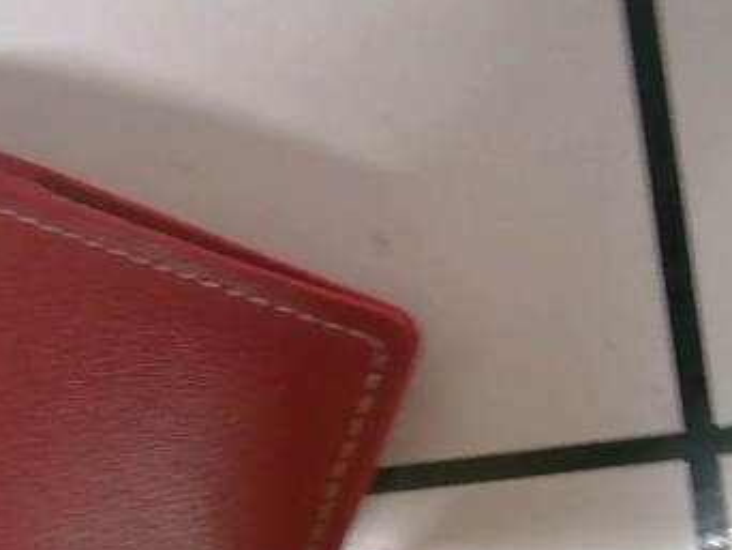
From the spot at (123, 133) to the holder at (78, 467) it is 1.8 in.
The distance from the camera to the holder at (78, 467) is 4.1 in.
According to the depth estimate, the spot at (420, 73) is 4.3 in from the camera.
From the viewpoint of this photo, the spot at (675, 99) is 4.2 in away.
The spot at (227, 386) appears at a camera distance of 3.9 in.
